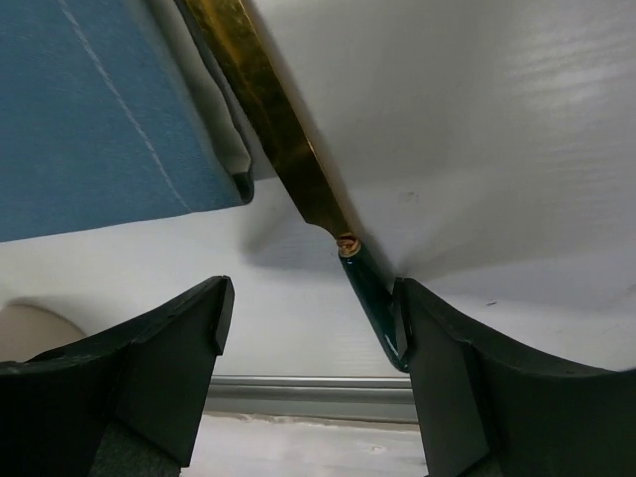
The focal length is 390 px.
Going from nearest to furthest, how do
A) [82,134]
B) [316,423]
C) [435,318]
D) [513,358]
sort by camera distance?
[513,358] → [435,318] → [82,134] → [316,423]

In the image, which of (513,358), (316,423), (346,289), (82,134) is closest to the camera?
(513,358)

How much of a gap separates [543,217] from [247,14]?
10.0 cm

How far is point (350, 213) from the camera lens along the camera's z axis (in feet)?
0.43

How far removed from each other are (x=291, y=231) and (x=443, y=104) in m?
0.07

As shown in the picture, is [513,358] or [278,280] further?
[278,280]

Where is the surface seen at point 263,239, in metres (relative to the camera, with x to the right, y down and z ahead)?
(-0.020, 0.000, 0.148)

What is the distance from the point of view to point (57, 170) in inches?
5.42

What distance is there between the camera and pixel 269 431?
0.29m

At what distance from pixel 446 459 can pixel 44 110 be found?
0.15 metres

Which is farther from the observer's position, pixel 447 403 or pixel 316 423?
pixel 316 423

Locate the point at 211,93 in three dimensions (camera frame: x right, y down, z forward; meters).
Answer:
(-0.029, -0.039, 0.107)

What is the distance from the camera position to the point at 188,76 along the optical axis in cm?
10.3

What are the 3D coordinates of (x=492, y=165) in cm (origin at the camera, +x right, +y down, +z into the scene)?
(4.9, -2.0, 10.8)

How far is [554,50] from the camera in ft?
0.27

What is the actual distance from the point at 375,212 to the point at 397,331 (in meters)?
0.05

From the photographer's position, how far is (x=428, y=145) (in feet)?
0.35

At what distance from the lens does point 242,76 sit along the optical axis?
0.10 meters

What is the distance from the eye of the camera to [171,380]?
100mm

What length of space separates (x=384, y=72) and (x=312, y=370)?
0.17 m

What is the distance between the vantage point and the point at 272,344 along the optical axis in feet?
0.68

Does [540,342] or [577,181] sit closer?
[577,181]

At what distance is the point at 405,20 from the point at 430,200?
5.3 cm
